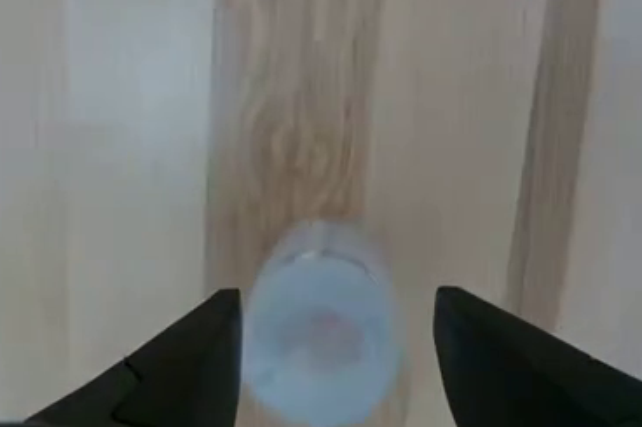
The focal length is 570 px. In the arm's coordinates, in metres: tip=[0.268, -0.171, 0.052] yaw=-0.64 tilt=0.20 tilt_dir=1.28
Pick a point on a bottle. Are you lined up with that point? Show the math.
Bottle: pixel (321, 340)
Going straight down, the gripper lands at: (337, 292)
Offset right in the image ≈ -0.003 m
Offset up in the image ≈ -0.010 m
Image right, in the arm's axes = (cos(yaw), sin(yaw)) = (cos(-0.64), sin(-0.64)) = (0.802, -0.597)
Image up, in the arm's axes = (-sin(yaw), cos(yaw)) = (0.597, 0.802)
Move = offset right · image right + offset up · image up = -0.003 · (0.802, -0.597) + (-0.010) · (0.597, 0.802) = (-0.008, -0.006) m
Target = tip + move = (0.268, -0.171) + (-0.008, -0.006) = (0.260, -0.177) m
Distance to move = √((-0.008)² + (-0.006)²) = 0.010 m
Lined up (within 0.02 m)? 0.010 < 0.02, so yes
